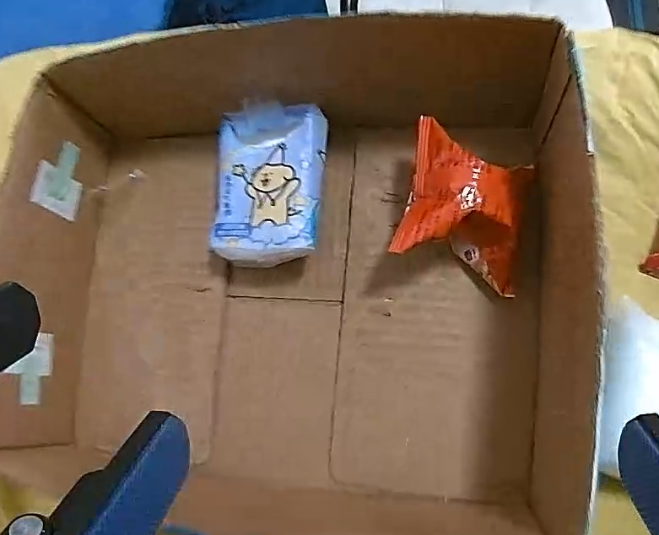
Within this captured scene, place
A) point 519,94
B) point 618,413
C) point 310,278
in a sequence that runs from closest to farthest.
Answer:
point 618,413 < point 519,94 < point 310,278

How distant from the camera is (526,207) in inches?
12.03

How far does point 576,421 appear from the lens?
0.201 meters

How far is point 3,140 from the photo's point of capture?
447 millimetres

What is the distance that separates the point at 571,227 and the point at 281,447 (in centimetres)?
21.4

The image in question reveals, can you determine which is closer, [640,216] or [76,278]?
[640,216]

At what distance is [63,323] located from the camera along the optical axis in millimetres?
345

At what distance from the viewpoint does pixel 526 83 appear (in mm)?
275

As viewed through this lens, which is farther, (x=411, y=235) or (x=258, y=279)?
(x=258, y=279)

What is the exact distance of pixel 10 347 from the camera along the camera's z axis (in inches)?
4.36

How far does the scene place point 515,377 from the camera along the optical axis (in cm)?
28.7

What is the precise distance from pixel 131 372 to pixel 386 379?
0.180 m

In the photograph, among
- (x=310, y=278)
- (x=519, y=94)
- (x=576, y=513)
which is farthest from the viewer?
(x=310, y=278)

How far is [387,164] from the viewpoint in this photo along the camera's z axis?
338 millimetres

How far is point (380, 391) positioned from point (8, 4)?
671 millimetres

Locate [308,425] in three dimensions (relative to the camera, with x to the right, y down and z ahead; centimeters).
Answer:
(-1.5, 9.7, 31.2)

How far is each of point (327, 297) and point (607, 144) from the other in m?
0.215

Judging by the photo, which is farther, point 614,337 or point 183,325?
point 183,325

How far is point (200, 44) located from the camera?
27.7 cm

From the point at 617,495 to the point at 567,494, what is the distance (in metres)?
0.096

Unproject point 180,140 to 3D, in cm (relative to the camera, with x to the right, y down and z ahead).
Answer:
(-11.5, -9.6, 38.0)

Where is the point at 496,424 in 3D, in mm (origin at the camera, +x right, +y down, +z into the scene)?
(96, 93, 284)

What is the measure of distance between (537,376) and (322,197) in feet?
0.587
